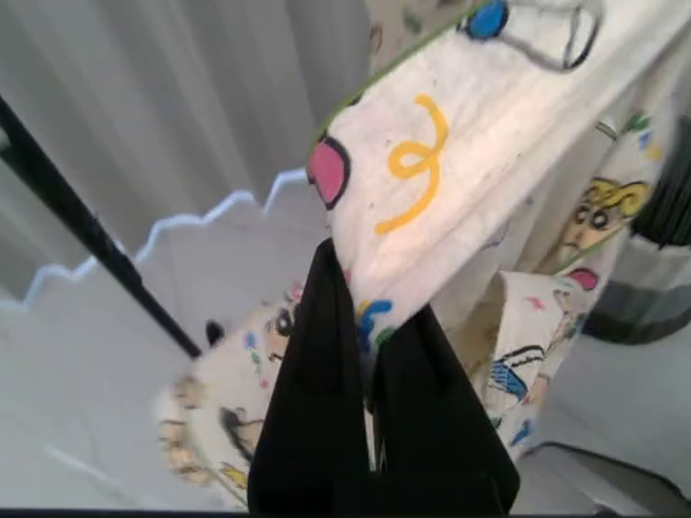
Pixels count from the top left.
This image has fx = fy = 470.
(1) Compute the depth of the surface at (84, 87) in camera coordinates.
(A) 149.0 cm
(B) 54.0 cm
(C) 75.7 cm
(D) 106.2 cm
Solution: D
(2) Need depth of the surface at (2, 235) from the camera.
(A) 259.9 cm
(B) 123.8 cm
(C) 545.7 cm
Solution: B
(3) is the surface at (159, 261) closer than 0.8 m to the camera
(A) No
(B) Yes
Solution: A
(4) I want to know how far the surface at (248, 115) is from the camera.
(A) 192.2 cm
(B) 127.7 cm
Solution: B
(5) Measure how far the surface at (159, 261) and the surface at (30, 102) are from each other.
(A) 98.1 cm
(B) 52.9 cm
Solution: B
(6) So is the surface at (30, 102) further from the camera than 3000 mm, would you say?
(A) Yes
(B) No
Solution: B
